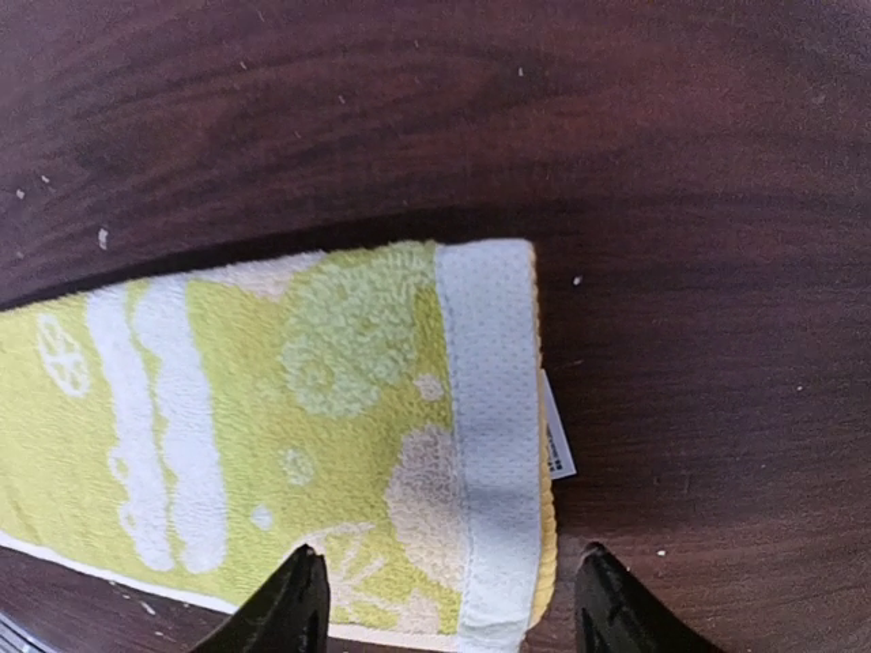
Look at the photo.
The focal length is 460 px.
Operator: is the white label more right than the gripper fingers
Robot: Yep.
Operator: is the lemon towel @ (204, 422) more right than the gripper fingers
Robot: Nope.
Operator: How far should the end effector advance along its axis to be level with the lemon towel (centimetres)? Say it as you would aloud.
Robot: Three centimetres.
